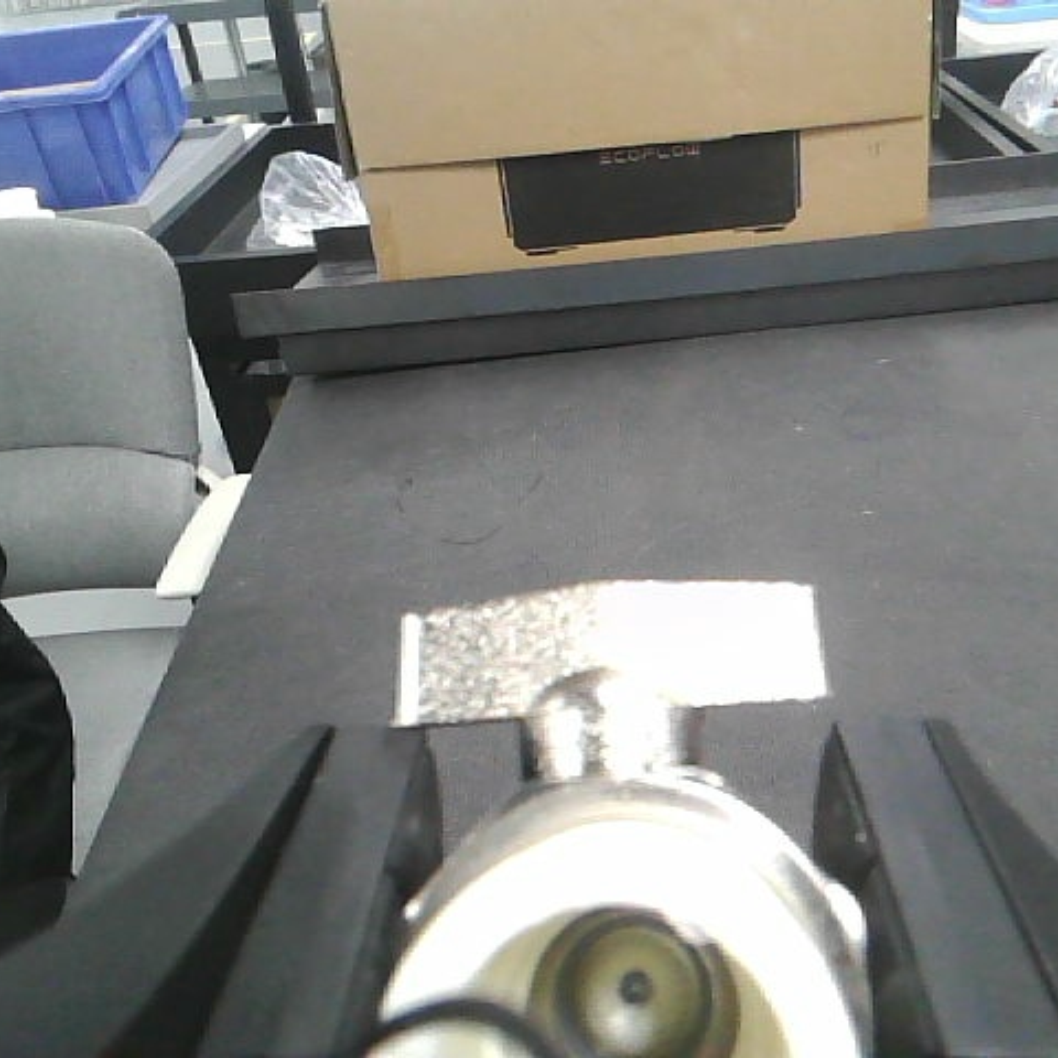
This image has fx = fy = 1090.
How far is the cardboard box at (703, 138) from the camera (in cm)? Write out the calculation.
True span ≈ 45.8 cm
Opposite edges: (347, 138), (926, 138)
Apparent span = 926 - 347 = 579 px
Depth = focal length × true span / apparent span = 1090 × 45.8 / 579 = 86.2 cm
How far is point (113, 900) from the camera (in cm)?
8.6
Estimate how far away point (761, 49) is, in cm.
83.3
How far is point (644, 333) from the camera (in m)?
0.92
